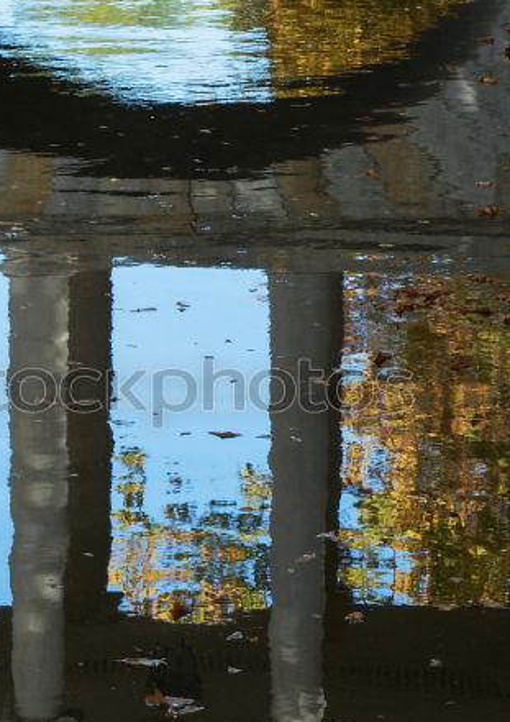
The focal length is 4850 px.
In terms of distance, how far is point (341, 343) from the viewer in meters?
16.3

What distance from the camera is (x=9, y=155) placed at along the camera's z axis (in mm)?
21549

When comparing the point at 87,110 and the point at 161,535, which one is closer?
the point at 161,535

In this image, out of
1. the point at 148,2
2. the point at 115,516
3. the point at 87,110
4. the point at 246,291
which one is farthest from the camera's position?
the point at 148,2

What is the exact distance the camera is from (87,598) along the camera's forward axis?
12466 millimetres

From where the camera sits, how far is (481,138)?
22.2m

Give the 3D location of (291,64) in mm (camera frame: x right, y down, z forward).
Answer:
(194, -1592, 26102)

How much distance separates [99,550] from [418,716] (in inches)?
79.9

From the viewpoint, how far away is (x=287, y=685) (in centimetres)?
1154

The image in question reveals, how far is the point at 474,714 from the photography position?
36.8 feet

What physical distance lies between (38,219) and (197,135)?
321 centimetres

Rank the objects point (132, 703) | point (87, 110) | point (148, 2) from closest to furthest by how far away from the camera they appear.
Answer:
1. point (132, 703)
2. point (87, 110)
3. point (148, 2)

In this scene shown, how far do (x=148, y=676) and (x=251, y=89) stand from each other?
43.7ft

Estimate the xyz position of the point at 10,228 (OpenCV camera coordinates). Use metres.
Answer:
(-0.97, -0.52, 19.16)

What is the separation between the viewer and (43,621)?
39.9ft

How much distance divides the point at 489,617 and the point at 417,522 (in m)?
1.20

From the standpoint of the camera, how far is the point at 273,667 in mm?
11711

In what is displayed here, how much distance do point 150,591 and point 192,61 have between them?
548 inches

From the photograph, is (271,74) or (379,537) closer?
(379,537)

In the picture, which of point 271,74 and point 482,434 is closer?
point 482,434

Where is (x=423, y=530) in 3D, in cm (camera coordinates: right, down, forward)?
(46, 46, 1324)

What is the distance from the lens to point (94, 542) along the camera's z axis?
1310cm

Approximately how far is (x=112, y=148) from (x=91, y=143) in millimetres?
200
